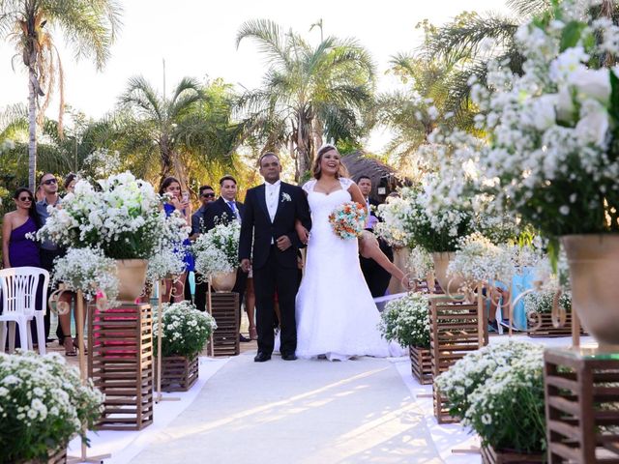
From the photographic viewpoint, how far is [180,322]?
25.2 feet

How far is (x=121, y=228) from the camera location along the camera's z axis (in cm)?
591

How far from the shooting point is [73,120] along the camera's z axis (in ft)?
115

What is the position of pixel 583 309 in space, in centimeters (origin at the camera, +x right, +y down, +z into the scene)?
(95, 27, 299)

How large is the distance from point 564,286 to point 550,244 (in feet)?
0.54

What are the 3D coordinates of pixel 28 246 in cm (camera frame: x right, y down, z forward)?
(-340, 17, 1042)

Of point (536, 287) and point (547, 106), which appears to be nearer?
point (547, 106)

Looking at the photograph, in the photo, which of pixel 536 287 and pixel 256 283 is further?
pixel 256 283

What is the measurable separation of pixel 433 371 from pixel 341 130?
1877 cm

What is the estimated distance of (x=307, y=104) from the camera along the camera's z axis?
2608cm

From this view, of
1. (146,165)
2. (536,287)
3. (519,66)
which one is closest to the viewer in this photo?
(536,287)

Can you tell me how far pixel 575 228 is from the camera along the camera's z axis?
9.61 ft

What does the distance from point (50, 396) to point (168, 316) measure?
3941 millimetres

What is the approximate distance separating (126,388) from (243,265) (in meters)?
3.80

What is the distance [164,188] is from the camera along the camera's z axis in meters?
11.4

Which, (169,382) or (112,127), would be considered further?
(112,127)

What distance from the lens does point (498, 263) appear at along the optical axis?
5207 millimetres

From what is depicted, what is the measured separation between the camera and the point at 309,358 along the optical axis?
9.89 m

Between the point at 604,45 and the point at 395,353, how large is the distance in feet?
23.9

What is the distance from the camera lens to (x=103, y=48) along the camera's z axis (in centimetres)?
2156

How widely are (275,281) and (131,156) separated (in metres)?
21.4

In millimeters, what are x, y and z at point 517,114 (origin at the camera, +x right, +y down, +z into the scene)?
(695, -392, 2869)

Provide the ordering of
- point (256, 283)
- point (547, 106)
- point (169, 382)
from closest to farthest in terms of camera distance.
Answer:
point (547, 106) < point (169, 382) < point (256, 283)
